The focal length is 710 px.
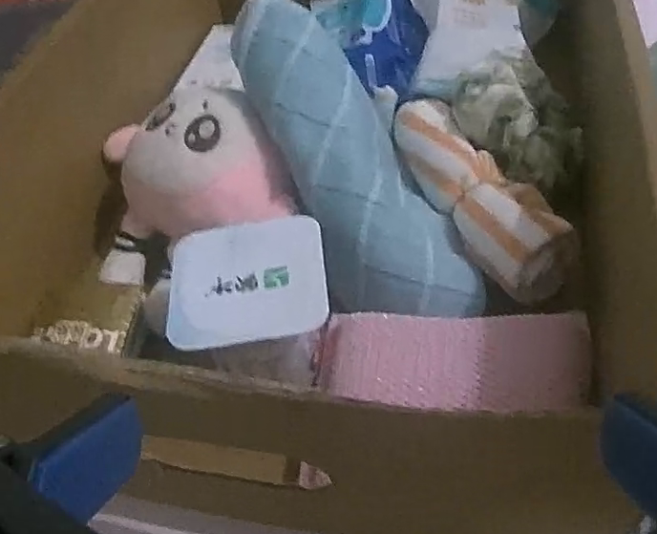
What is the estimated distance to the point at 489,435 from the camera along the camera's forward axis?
6.86 inches

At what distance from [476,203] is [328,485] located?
0.148 meters

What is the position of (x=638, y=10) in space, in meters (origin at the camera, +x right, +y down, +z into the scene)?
(0.252, -0.208, 0.510)

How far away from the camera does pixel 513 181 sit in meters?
0.320

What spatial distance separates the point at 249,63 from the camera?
0.993 feet

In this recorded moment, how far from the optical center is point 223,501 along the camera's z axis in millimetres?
245

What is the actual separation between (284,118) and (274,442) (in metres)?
0.151

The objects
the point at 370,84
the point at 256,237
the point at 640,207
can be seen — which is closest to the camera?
the point at 640,207

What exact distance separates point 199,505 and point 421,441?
113mm

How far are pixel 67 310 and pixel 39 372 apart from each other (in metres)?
0.133

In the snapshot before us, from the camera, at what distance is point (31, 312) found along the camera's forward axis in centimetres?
31.6

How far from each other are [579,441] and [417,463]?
4.5cm

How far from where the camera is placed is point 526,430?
0.171 m

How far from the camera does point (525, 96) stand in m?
0.316

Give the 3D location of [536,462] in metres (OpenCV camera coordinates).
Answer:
(0.056, 0.054, 0.182)

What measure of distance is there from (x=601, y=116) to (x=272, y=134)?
0.490 ft

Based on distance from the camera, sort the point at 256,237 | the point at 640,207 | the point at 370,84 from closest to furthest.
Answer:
the point at 640,207, the point at 256,237, the point at 370,84

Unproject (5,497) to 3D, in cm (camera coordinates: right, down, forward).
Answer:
(-4.0, 2.9, 7.9)

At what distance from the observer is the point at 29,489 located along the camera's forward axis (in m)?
0.081

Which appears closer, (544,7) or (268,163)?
(268,163)

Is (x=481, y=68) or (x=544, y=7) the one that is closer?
(x=481, y=68)

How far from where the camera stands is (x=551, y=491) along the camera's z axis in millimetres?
193

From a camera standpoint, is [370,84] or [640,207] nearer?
[640,207]
